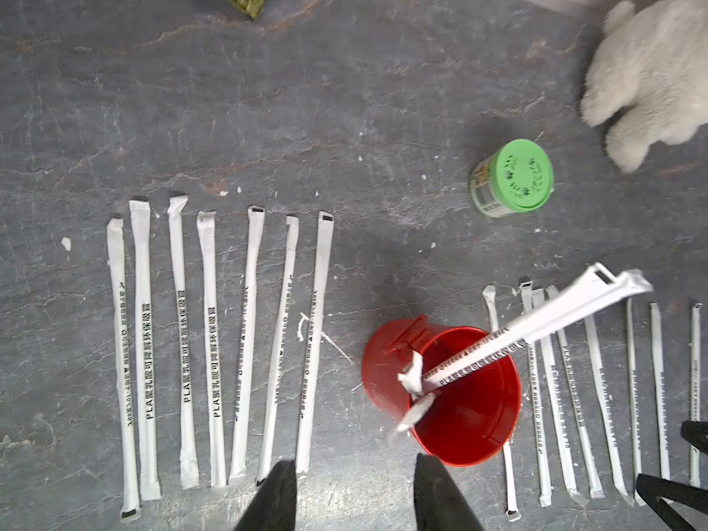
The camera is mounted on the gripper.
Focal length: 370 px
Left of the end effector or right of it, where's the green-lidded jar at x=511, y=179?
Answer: right
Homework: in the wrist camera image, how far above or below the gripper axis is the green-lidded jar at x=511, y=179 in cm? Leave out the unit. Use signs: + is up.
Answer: +0.4
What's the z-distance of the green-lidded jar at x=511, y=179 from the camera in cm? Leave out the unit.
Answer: 36.3
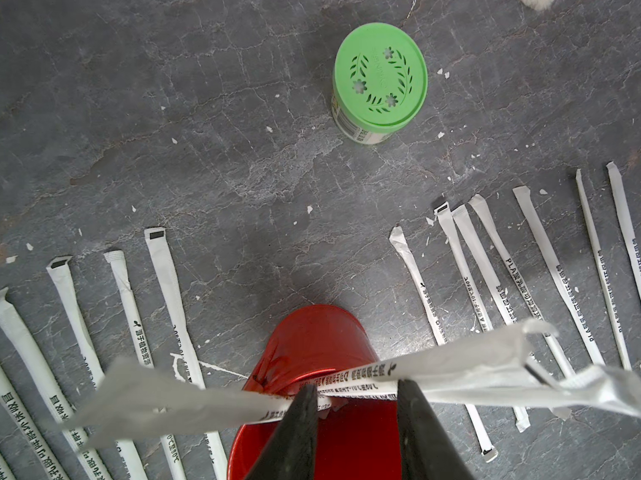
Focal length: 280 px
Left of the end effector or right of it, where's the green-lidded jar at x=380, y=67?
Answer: right
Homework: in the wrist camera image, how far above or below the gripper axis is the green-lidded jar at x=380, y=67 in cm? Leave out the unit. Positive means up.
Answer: +10.0
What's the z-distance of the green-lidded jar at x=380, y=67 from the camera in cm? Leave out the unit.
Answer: 19.9
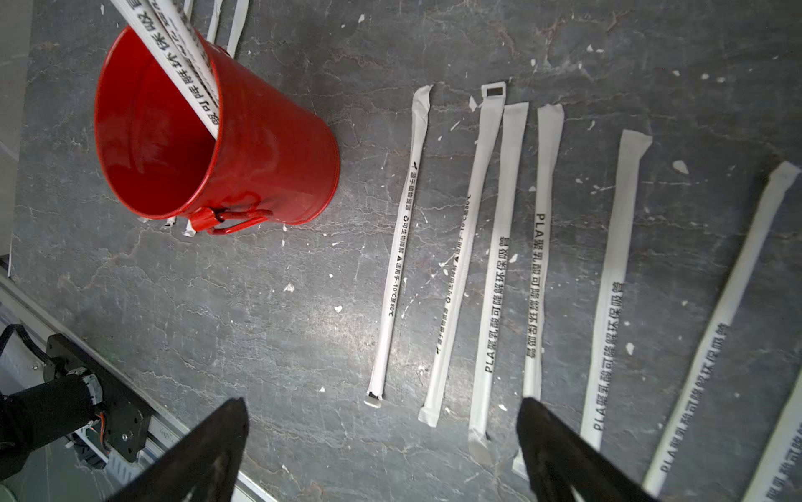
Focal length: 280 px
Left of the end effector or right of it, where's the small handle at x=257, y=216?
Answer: left
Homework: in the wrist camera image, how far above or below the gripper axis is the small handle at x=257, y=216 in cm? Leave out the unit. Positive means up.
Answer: +2.7
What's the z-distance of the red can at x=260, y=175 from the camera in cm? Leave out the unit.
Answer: 15.8
